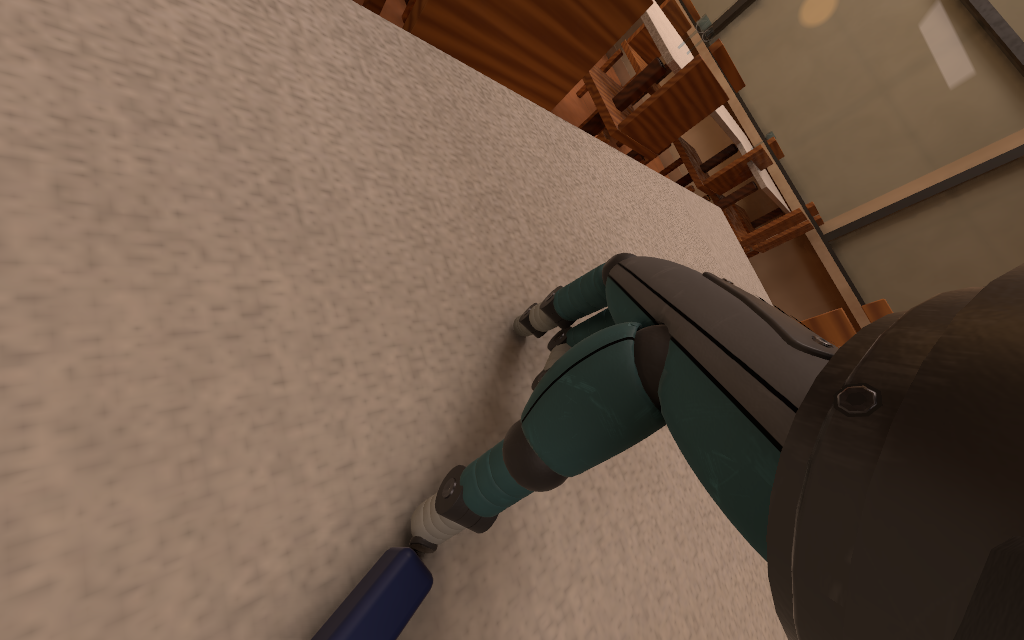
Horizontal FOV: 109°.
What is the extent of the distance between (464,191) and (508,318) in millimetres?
77

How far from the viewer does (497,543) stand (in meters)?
0.134

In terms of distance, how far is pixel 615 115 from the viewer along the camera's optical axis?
5.377 ft

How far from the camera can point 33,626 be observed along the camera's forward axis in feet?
0.220

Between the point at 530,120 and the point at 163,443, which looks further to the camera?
the point at 530,120

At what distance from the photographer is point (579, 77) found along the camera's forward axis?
0.854 meters

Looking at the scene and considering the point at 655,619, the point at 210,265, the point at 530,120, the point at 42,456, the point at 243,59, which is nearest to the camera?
the point at 42,456

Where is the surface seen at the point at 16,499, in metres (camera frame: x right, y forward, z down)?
(-0.095, 0.071, 0.035)

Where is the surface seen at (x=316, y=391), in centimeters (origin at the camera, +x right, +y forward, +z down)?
(-6.0, 11.4, 2.2)

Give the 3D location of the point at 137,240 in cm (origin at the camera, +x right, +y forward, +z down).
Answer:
(-10.1, 10.0, -2.1)

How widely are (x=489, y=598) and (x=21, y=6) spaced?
0.735 feet

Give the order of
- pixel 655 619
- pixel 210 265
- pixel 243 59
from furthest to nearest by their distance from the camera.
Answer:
pixel 655 619, pixel 243 59, pixel 210 265

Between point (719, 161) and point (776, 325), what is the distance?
10.205ft

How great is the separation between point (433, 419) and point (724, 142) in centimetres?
465.9

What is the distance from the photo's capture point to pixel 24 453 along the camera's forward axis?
0.074 metres

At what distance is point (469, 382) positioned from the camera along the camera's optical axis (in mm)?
155

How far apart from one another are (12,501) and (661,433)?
26.2 cm

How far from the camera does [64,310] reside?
8.5 centimetres

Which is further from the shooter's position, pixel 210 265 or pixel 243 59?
pixel 243 59

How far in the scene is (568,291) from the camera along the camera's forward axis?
0.457 feet

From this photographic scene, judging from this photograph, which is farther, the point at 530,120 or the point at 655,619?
the point at 530,120

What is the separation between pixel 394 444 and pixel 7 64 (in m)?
0.145

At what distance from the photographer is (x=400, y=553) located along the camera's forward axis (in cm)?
10.0
